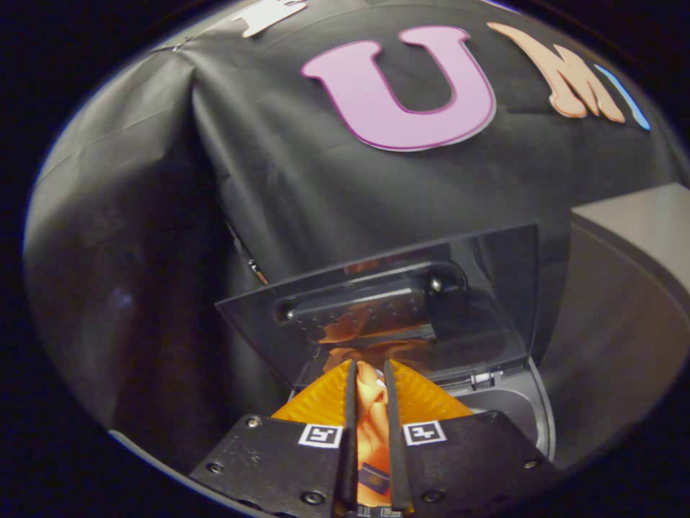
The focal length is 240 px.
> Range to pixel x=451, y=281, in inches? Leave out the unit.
7.5
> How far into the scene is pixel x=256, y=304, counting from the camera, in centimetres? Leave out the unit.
23.7
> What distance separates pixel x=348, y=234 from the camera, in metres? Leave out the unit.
0.457
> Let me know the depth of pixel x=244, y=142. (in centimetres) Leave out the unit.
36.2
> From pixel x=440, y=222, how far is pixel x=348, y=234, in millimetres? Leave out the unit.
177
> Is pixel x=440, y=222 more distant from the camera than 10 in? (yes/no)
yes
